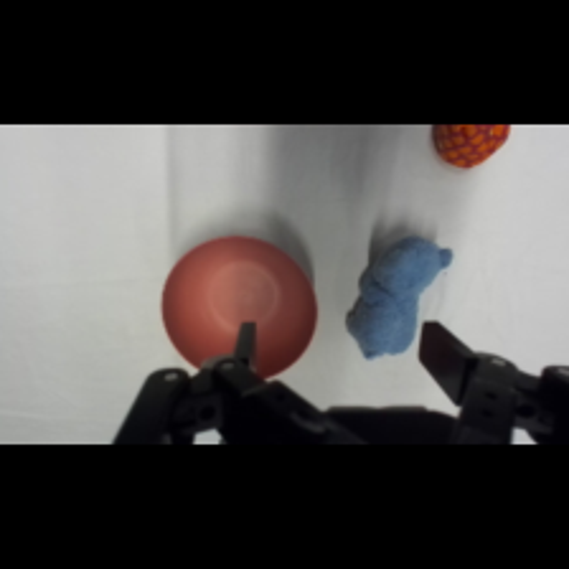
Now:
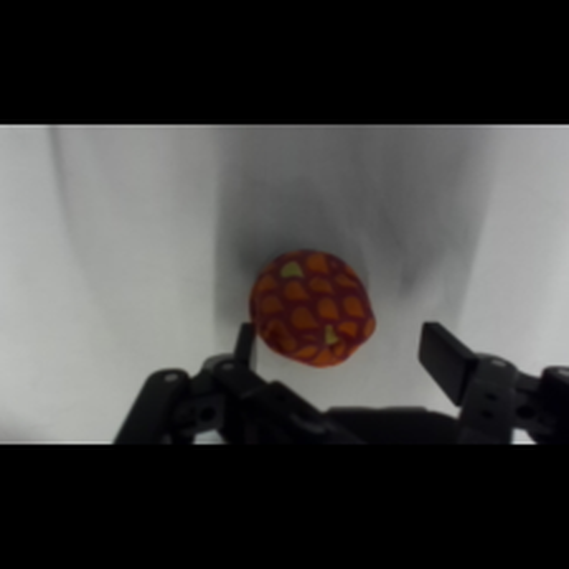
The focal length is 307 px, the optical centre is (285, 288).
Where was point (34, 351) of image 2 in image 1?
[297, 166]
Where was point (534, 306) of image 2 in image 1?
out of view
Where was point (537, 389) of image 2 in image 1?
on the gripper
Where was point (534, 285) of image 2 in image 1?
out of view
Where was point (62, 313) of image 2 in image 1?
[317, 141]
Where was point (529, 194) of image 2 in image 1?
out of view
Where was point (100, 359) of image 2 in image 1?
[332, 171]
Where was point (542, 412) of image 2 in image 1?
on the gripper
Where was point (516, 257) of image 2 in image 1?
out of view
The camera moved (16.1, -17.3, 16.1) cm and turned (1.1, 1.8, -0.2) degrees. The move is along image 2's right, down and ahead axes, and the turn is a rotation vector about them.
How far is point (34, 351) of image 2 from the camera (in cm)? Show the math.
Same point in image 1: (297, 166)
Lens distortion: small
With the camera's turn undone = (297, 166) rotated by (-1.1, -1.8, 0.2) degrees = (288, 173)
Parallax in x = 288 - 34 = 254 px
Pixels from centre = 288 - 285 = 3 px
Depth = (focal length × move right - pixels from centre × move ahead) / parallax = (307 × 16.1 - 3 × 16.1) / 254 = (4942.7 - 48.3) / 254 = 4894.4 / 254 = 19.3 cm
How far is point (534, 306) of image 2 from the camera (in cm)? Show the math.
Same point in image 1: out of view, so can't triangulate
Depth ≈ 19.4 cm
